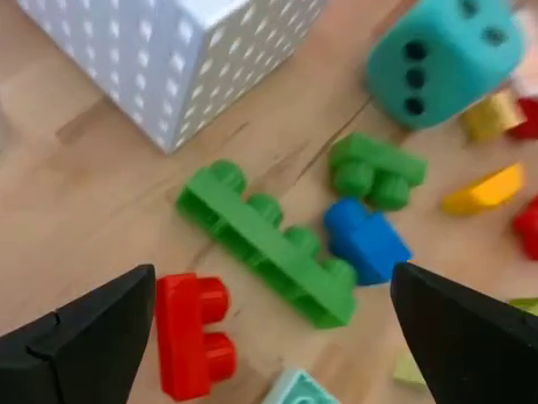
Splitting the image with a vertical line between the long green brick at pixel (268, 246) and the small green brick at pixel (377, 171), is the long green brick at pixel (268, 246) in the right or left part?
Answer:
left
With the camera looking straight north, which compass direction, east or west, leads from the red brick at pixel (194, 334) toward the blue brick at pixel (363, 237)?
Answer:
east
As a diptych made by cutting this image in two, which panel shows the blue brick at pixel (363, 237), right or left?
Answer:
right
To close the horizontal gap between the small green brick at pixel (377, 171) and the gripper by moving only the small green brick at pixel (377, 171), should it be shifted left or right?
Answer:
left
